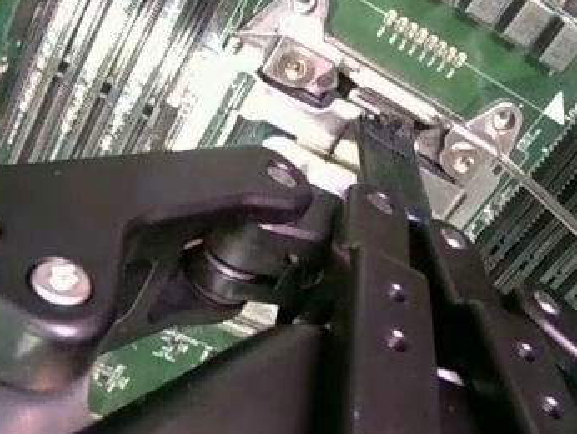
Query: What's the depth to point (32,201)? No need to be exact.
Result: 80 millimeters.
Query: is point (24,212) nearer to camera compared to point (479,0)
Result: Yep.
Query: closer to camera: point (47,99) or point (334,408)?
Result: Point (334,408).
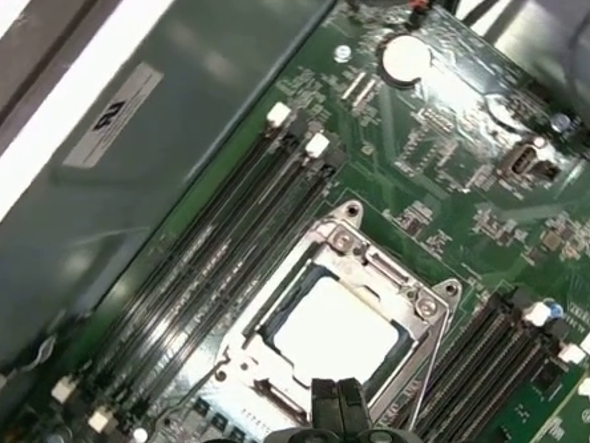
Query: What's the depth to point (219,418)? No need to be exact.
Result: 241 millimeters.
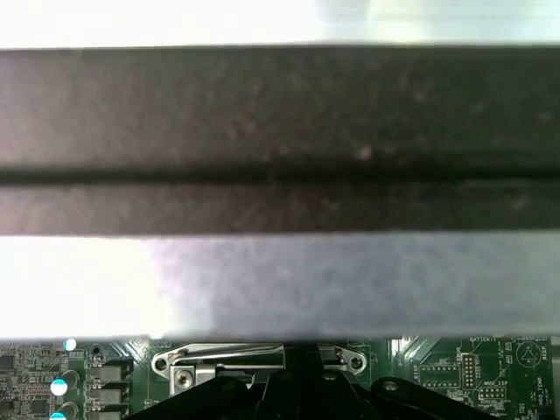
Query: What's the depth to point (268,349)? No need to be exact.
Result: 166 millimeters.
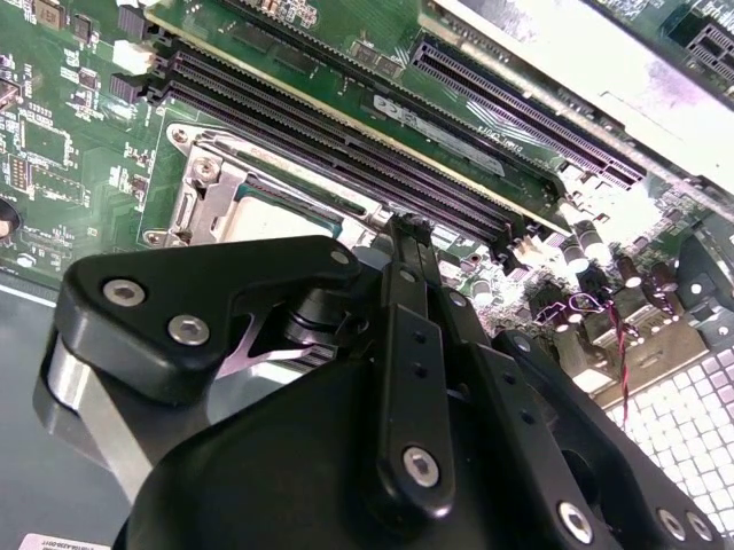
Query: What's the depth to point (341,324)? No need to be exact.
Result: 112 millimeters.
